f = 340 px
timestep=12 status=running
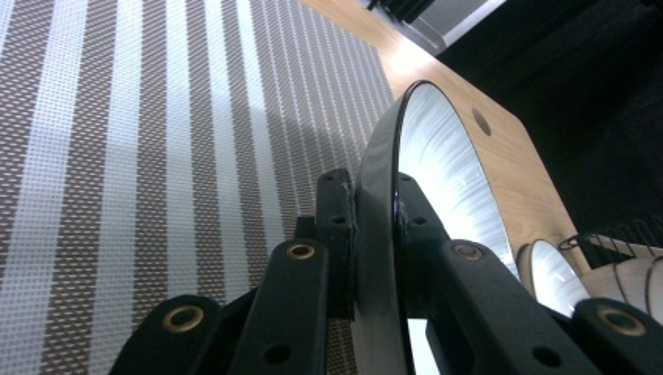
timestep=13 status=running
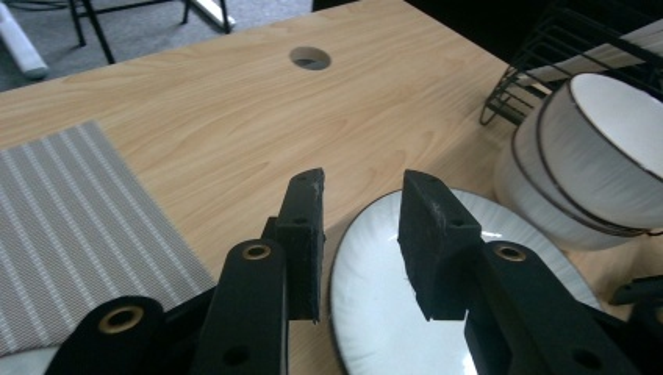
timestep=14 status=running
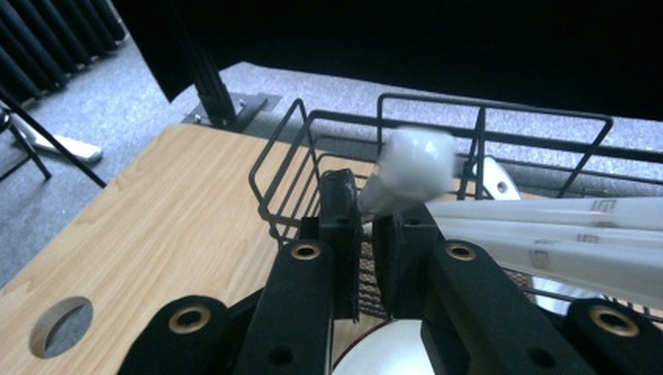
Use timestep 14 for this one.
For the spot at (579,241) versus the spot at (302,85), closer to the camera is the spot at (579,241).
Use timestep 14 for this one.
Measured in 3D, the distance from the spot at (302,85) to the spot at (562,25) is 100.2 centimeters.
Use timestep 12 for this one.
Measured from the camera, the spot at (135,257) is 12.4 centimeters away.
